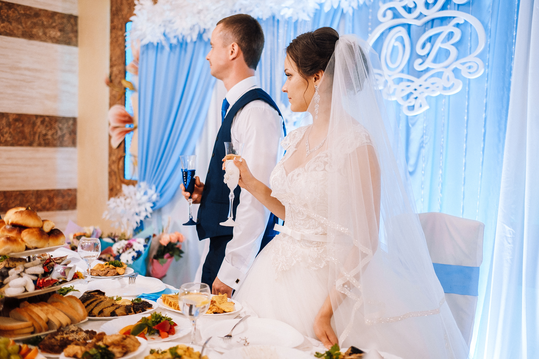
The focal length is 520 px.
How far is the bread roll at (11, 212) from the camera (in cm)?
153.0
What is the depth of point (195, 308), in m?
1.388
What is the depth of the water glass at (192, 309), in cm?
143.0
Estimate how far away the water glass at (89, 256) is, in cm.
202.0
